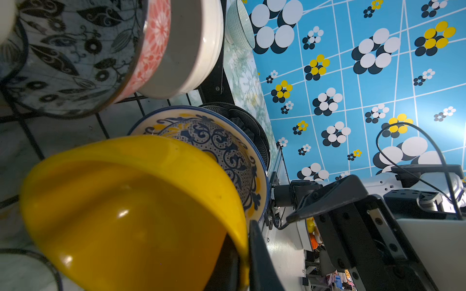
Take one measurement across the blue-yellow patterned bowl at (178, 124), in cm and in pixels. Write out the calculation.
True span ~ 10.3 cm
Edges: (156, 110), (267, 194)
Span in pixels = sqrt((267 - 156)**2 + (194 - 110)**2) = 139 px
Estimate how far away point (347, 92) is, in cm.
64.4
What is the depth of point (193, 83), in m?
0.134
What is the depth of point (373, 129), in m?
0.646
